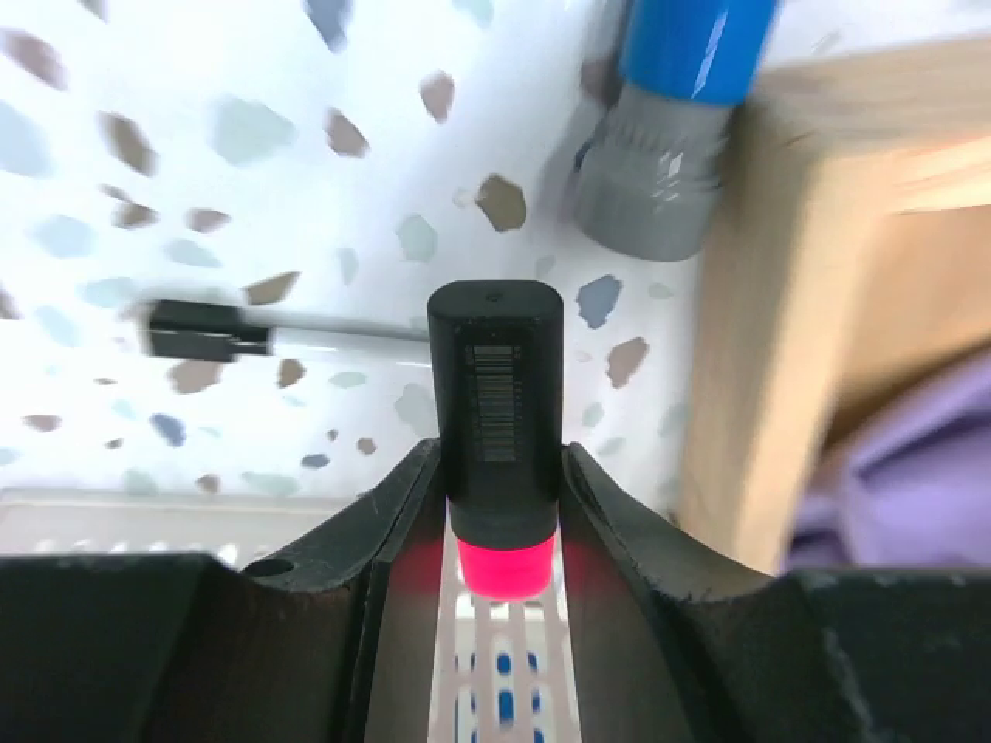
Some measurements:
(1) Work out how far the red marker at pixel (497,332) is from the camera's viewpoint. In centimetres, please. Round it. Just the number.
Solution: 11
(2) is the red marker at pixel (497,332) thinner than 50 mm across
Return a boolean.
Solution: true
